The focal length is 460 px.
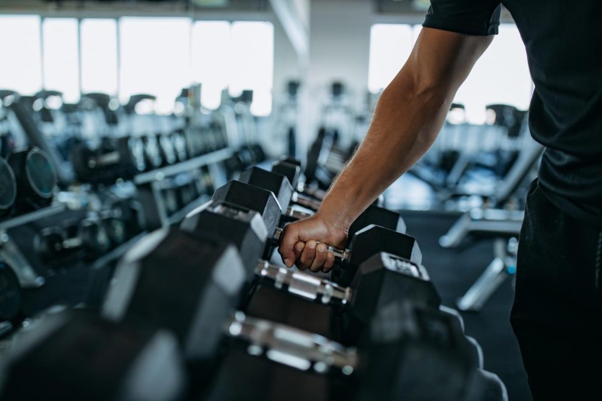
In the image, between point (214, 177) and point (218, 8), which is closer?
point (214, 177)

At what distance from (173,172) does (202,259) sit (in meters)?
3.22

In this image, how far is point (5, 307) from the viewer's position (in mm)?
1581

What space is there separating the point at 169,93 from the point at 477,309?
5.97 metres

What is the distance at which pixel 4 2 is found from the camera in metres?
3.60

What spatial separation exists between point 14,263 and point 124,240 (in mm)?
602

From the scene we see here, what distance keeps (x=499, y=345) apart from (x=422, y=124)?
1774 millimetres

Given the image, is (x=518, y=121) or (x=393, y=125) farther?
(x=518, y=121)

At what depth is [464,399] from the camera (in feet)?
1.20

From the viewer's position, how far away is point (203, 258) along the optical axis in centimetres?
41

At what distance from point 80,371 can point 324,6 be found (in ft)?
28.0

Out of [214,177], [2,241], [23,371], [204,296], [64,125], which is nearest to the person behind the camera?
[23,371]

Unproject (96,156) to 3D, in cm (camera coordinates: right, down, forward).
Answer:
(-119, -26, 268)

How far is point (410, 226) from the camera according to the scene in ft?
15.3

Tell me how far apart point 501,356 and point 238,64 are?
22.0 feet

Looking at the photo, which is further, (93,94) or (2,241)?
(93,94)

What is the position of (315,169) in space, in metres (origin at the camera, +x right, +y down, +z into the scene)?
(0.06, -0.14, 2.11)

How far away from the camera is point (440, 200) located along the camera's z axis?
5.46 m

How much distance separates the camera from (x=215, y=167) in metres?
4.93

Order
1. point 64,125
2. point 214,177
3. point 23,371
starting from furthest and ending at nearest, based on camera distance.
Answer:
point 64,125 > point 214,177 > point 23,371

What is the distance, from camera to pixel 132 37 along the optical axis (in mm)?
7273

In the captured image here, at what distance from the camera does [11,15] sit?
149 inches

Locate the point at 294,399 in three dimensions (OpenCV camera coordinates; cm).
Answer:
(-1, 17, 39)
